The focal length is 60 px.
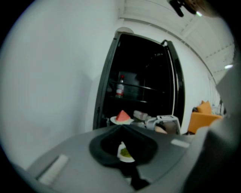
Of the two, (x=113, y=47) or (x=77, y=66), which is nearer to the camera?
(x=113, y=47)

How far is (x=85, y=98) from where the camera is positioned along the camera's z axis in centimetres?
54.4

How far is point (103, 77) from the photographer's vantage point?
22.5 cm

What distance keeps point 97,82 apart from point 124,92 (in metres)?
0.333

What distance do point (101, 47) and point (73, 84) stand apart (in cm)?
65.0

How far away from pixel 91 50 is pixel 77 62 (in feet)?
0.814

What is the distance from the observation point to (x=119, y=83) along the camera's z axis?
0.886 ft

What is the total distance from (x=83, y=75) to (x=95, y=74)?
0.180 m

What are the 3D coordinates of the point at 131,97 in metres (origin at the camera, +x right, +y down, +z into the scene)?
(0.095, 0.010, 0.536)

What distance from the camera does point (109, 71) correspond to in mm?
228

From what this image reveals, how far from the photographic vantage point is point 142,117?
0.392 m

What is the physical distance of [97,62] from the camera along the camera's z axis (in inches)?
24.62

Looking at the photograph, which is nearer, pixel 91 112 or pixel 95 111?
pixel 95 111

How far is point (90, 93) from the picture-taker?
0.590 metres

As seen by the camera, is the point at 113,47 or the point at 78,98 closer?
the point at 113,47

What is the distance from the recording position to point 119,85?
480mm

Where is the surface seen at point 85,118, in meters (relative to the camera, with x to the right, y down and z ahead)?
(-0.404, 0.251, 0.558)

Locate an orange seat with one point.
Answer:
(201,114)
